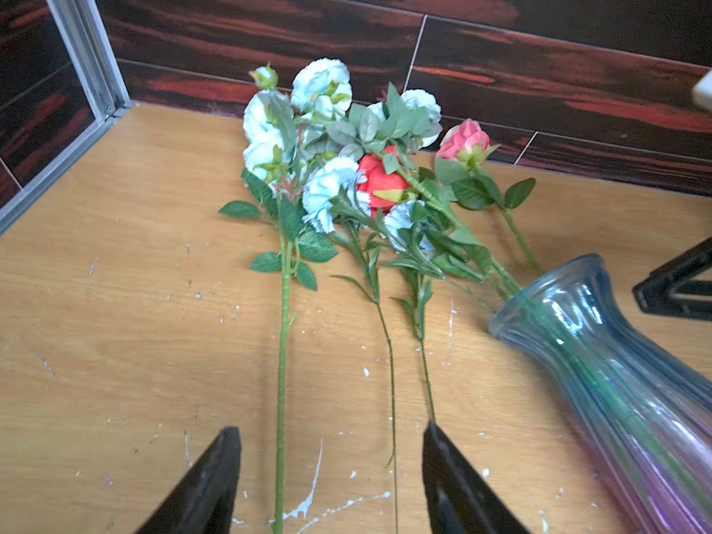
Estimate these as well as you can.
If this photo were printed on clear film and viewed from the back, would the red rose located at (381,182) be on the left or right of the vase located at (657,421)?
Right.
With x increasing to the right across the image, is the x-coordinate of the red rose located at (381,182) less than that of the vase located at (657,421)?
Yes.
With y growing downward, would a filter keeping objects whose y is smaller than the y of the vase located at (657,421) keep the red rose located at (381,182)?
Yes.
